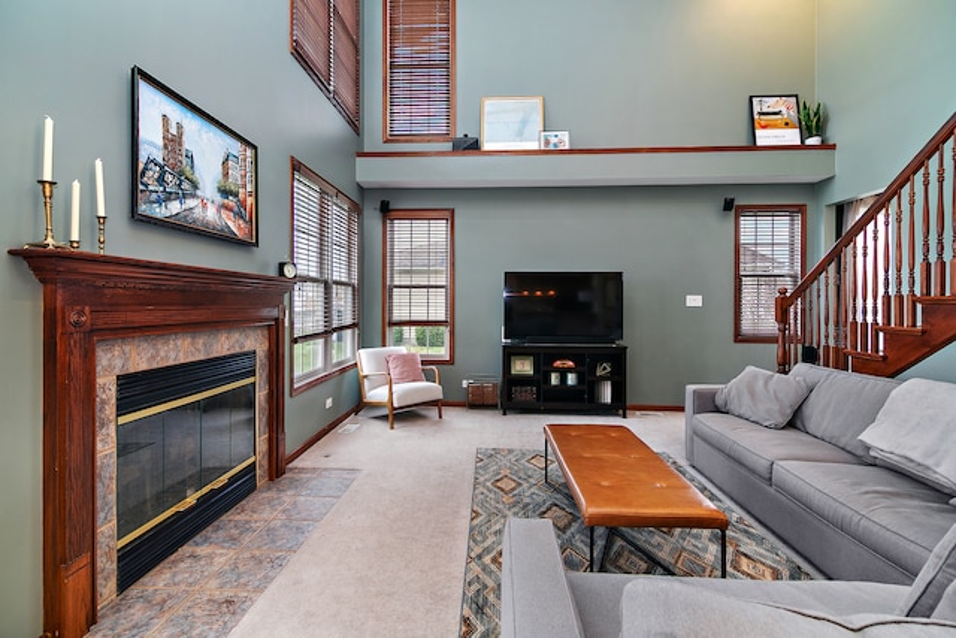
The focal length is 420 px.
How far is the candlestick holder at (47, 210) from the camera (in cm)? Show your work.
Opposite edges: (51, 181), (45, 248)
Physical span ≈ 23.3 cm
Span in the image = √((51 − 45)² + (248 − 181)²) = 67 px
Depth = focal length × physical span / span in the image = 420 × 23.3 / 67 = 146.1 cm
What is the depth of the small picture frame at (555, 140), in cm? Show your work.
Opposite edges: (540, 140), (570, 140)
Physical span ≈ 34.7 cm
Span in the image = 570 − 540 = 30 px
Depth = focal length × physical span / span in the image = 420 × 34.7 / 30 = 485.8 cm
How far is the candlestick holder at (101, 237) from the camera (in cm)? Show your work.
Opposite edges: (101, 215), (101, 254)
Physical span ≈ 15.7 cm
Span in the image = 254 − 215 = 39 px
Depth = focal length × physical span / span in the image = 420 × 15.7 / 39 = 169.1 cm
